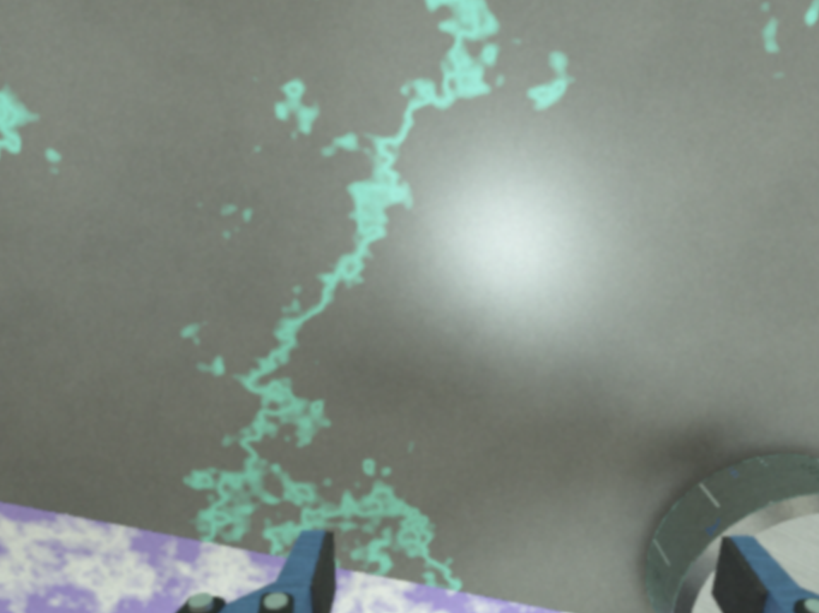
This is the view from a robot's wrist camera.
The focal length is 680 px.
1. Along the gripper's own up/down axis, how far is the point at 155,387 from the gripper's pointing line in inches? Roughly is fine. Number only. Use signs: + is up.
+1
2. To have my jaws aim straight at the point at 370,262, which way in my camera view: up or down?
up
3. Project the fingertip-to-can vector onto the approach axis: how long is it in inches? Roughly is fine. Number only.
1
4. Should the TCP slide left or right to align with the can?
right
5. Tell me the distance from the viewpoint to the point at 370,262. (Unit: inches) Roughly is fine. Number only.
8
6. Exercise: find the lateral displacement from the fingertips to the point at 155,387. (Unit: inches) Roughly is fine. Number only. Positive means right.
-4
